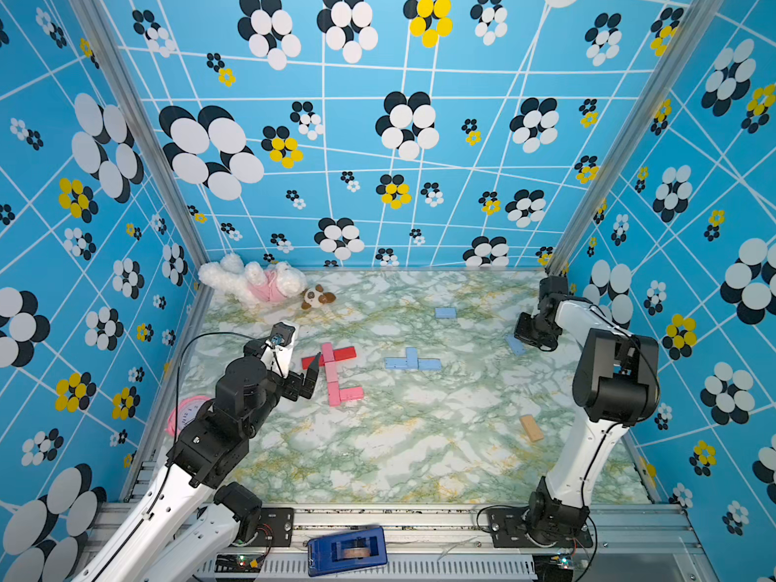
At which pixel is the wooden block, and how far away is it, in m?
(531, 425), 0.883 m
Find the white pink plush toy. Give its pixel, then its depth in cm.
(234, 281), 106.5 cm
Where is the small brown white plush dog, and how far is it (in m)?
(317, 296), 1.111 m
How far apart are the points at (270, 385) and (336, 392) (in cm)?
37.4
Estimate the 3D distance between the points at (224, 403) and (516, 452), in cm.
68.9
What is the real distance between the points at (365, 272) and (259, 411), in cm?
74.2
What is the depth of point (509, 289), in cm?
117.6
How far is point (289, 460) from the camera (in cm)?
84.2
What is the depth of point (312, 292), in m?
1.121
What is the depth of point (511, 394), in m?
0.945
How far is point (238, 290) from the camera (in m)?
1.072
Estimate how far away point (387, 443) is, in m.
0.869
